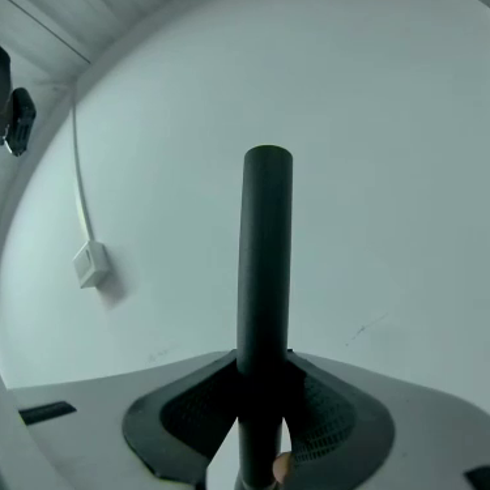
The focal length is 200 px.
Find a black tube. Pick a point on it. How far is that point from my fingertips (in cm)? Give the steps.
Where the fingertips would meet: pixel (252, 342), depth ~ 10.7 cm
Black tube: pixel (268, 166), depth ~ 8.1 cm
Ahead = object depth - fingertip depth = 8.1 - 10.7 = -2.6 cm
Right of the fingertips ~ 0.9 cm
Down from the fingertips ~ -8.9 cm
Total distance = sqrt(ahead**2 + right**2 + down**2) = sqrt((-2.6)**2 + 0.9**2 + (-8.9)**2) = 9.3 cm
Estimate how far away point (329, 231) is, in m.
0.304
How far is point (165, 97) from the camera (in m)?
0.416
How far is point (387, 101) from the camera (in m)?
0.297
